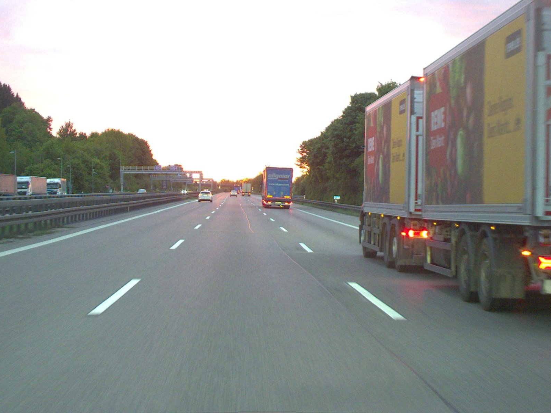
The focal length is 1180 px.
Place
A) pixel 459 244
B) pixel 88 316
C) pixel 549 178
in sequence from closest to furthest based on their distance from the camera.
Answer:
pixel 549 178, pixel 88 316, pixel 459 244

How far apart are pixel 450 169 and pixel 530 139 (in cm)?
519

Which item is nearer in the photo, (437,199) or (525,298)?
(525,298)

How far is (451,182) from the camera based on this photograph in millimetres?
18476

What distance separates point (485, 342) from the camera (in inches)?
509

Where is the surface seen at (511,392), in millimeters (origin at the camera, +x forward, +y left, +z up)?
(9450, -1882, -1473)

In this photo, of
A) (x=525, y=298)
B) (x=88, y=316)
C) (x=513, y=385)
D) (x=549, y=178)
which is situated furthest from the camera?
(x=88, y=316)

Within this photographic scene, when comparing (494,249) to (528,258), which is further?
(494,249)

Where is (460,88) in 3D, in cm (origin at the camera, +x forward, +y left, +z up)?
(1776, -278, 175)

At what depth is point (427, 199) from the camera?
20862 millimetres

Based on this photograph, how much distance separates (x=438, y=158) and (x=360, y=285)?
103 inches

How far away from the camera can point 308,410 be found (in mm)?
8671

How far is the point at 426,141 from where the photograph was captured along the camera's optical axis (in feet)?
68.7

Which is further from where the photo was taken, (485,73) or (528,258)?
(485,73)

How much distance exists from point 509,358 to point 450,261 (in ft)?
24.5

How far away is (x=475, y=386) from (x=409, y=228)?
11.5 m

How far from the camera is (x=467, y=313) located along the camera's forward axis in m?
16.2

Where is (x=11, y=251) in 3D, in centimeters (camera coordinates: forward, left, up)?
(2979, 670, -112)

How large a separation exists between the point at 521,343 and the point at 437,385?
135 inches

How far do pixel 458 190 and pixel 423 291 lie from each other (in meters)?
2.95

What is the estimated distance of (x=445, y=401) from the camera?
9.11 metres

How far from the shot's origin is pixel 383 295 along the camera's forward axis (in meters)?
19.0

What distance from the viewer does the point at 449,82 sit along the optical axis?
18821 mm
